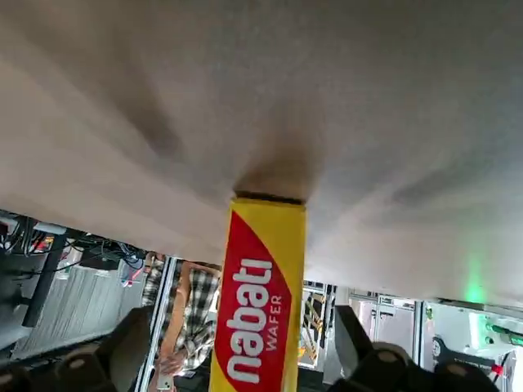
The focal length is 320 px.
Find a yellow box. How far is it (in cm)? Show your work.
Pixel: (255, 354)
Endpoints: (221, 294), (301, 299)
Size in pixels = √((301 − 221)² + (299 − 294)²) = 80 px
Physical size ≈ 3.4 cm
Distance from the camera = focal length × physical size ÷ size in pixels = 320 × 3.4 ÷ 80 = 13.6 cm
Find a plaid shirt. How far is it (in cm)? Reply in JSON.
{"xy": [197, 334], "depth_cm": 190.6}
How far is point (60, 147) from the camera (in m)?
0.14
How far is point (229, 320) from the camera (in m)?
0.13
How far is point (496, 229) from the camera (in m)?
0.14
